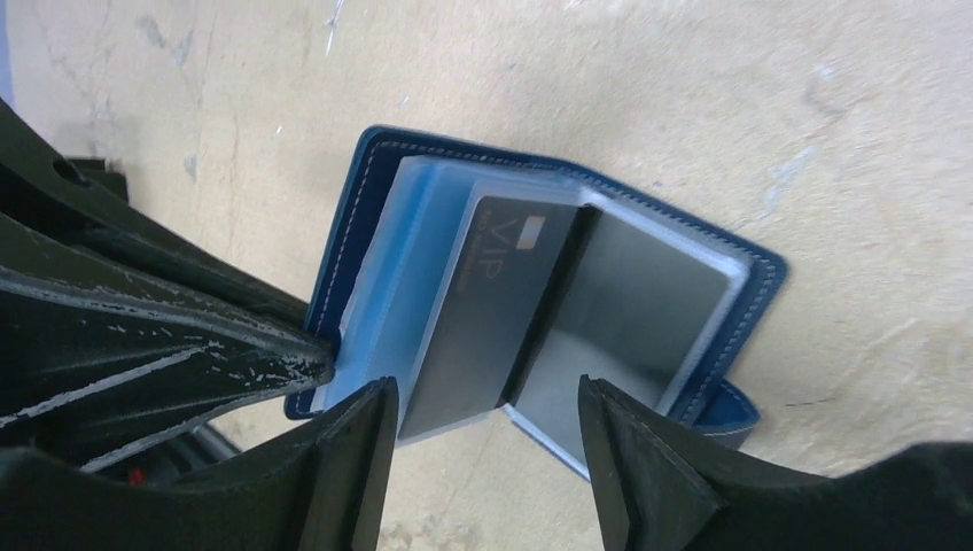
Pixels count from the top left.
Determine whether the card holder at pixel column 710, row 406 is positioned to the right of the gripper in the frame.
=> yes
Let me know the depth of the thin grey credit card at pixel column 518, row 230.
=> ~14.7 cm
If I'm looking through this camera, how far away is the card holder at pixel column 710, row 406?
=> ~16.0 cm
